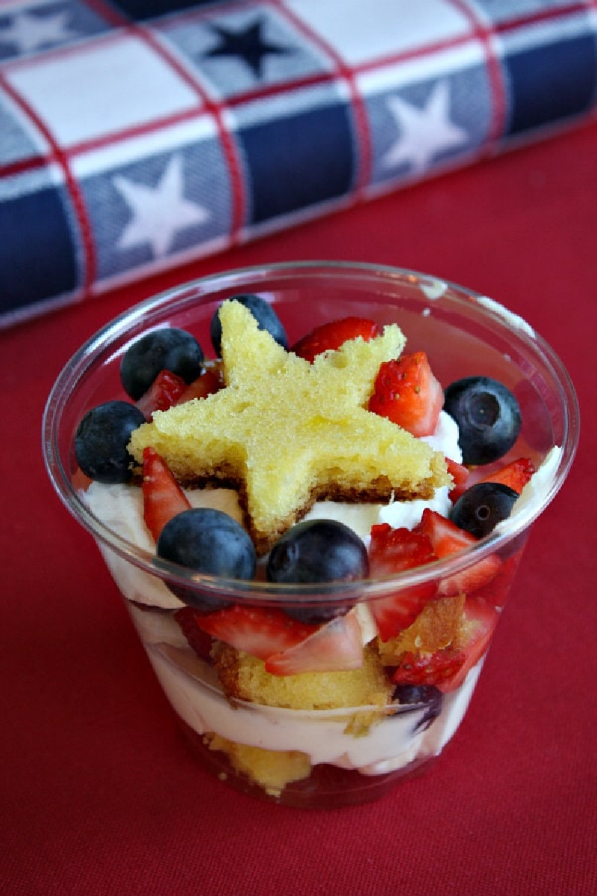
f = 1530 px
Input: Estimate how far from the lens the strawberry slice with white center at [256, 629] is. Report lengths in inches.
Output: 9.5 in
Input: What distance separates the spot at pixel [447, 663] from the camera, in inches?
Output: 10.1 in
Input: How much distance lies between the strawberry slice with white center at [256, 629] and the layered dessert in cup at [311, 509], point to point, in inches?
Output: 1.1 in
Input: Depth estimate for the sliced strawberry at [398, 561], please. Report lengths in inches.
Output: 9.6 in
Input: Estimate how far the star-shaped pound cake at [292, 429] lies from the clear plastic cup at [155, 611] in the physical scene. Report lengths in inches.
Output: 1.5 in
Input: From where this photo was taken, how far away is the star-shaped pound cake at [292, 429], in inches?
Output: 10.2 in
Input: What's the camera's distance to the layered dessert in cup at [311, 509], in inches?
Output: 10.2 in
